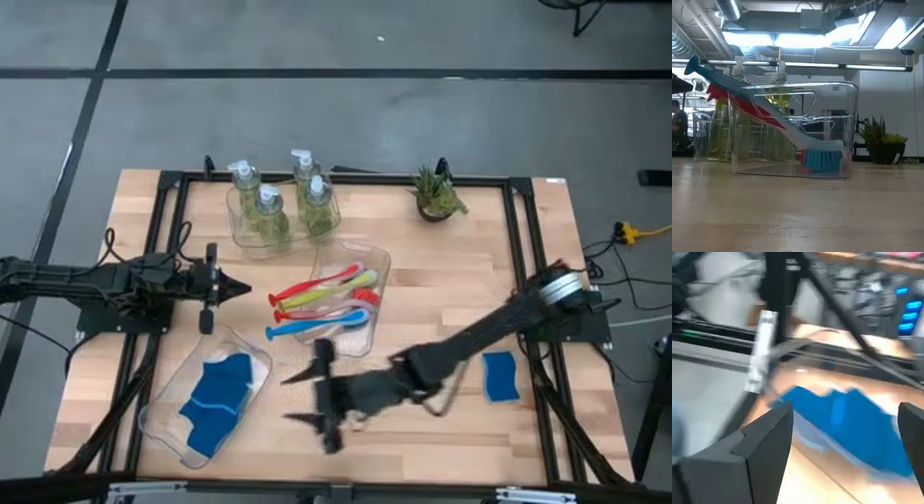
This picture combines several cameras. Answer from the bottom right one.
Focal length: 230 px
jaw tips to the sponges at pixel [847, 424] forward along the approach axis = 20.0 cm
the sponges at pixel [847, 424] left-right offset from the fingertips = right 2.5 cm
